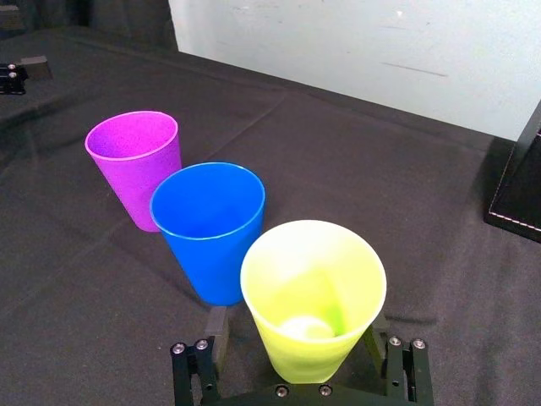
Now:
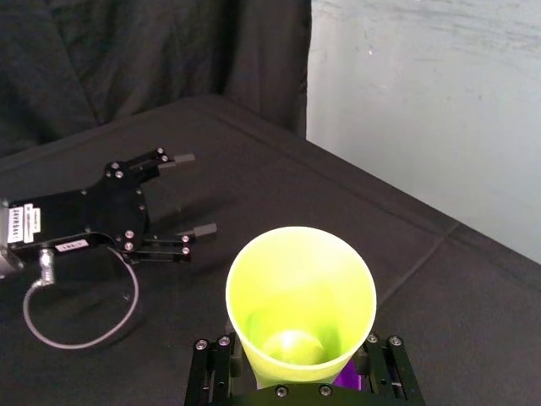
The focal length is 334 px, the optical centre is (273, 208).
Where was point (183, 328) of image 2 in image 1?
[46, 182]
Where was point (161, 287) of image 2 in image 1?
[20, 160]
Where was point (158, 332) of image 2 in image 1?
[18, 189]
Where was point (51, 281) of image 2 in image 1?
out of view
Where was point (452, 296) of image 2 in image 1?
[294, 125]
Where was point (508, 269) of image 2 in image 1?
[339, 104]
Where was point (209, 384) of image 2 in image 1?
on the gripper
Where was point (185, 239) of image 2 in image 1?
[14, 66]
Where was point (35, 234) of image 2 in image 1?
out of view
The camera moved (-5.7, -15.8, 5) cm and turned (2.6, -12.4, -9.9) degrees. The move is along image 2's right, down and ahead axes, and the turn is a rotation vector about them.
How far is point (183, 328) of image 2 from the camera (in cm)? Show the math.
In image 1: (46, 182)
Lens distortion: small
Corrected for the turn = (46, 182) rotated by (-2.6, 12.4, 9.9) degrees = (145, 171)
Disparity in y = 171 - 328 = -157 px
Pixels from centre = 171 - 208 = -37 px
Depth = (focal length × move down - pixels from centre × move ahead) / disparity = (334 × (-15.8) - (-37) × 5) / (-157) = (-5277.2 - (-185)) / (-157) = -5092.2 / (-157) = 32.4 cm
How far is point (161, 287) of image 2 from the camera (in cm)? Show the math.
In image 1: (20, 160)
Lens distortion: small
Corrected for the turn = (20, 160) rotated by (-2.6, 12.4, 9.9) degrees = (129, 149)
Disparity in y = 149 - 287 = -138 px
Pixels from centre = 149 - 208 = -59 px
Depth = (focal length × move down - pixels from centre × move ahead) / disparity = (334 × (-15.8) - (-59) × 5) / (-138) = (-5277.2 - (-295)) / (-138) = -4982.2 / (-138) = 36.1 cm
